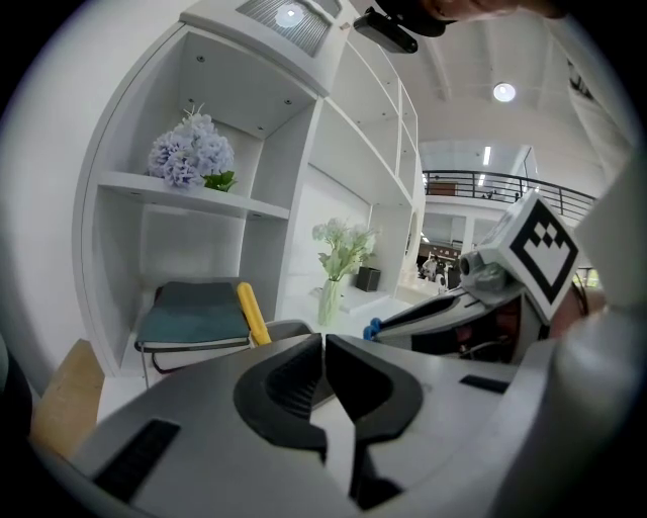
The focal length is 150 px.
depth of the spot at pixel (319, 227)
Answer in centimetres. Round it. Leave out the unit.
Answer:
35
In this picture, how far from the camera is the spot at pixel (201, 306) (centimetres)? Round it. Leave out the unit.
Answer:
22
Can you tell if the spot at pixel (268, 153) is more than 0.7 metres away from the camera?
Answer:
no
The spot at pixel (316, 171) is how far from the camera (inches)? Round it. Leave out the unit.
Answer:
22
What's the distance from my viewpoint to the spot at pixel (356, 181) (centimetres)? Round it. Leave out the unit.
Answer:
60
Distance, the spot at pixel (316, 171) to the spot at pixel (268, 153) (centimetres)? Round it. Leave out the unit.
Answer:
26
